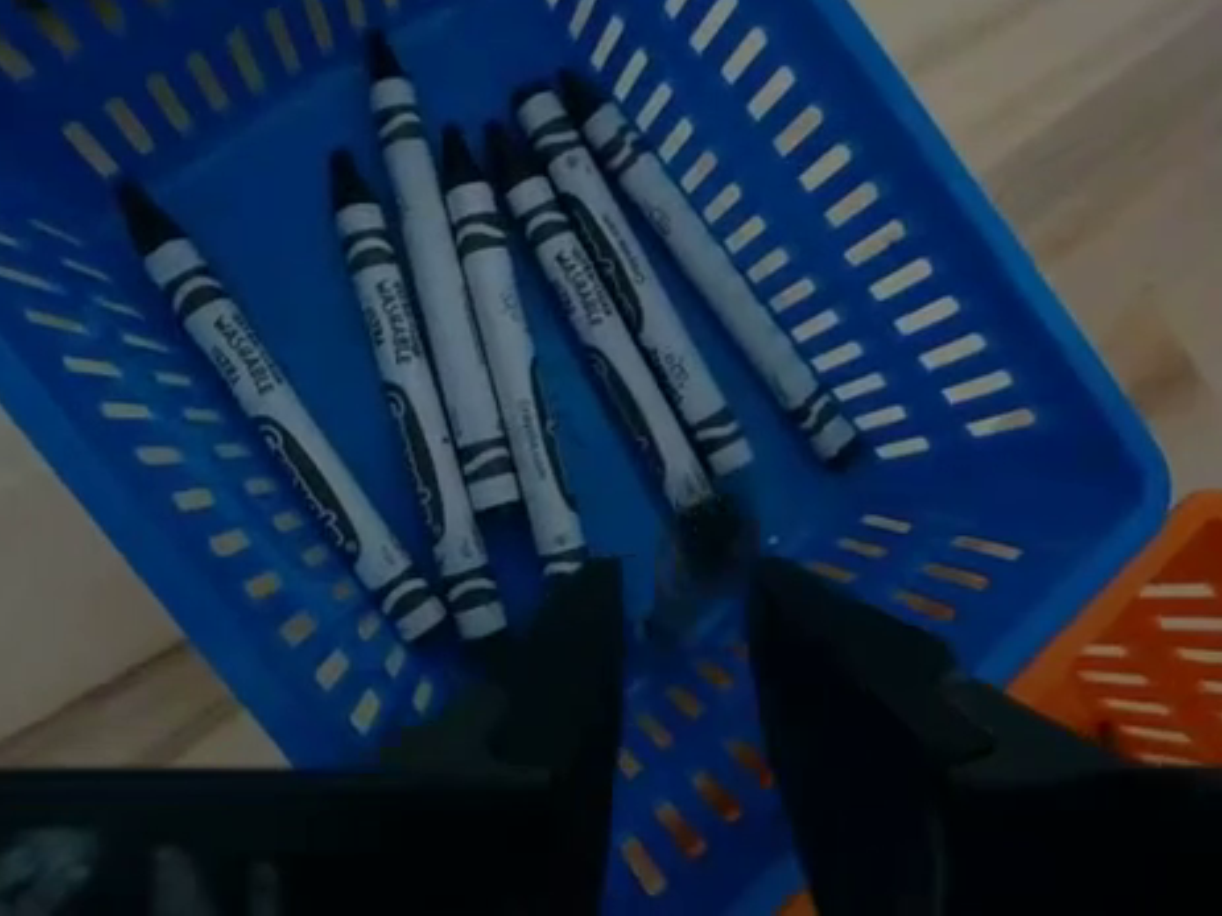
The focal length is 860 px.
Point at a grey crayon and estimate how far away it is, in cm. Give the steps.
Pixel: (209, 318)
Opposite edges: (120, 185), (427, 630)
Apparent size = sqrt((427 - 120)^2 + (630 - 185)^2) = 541 px
Actual size: about 9.0 cm
Distance from the camera = focal length * actual size / apparent size = 860 * 9.0 / 541 = 14.3 cm
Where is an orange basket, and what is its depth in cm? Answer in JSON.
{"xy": [1207, 669], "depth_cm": 14.6}
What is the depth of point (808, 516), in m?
0.168
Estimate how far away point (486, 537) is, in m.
0.155
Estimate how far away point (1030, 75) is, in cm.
19.0
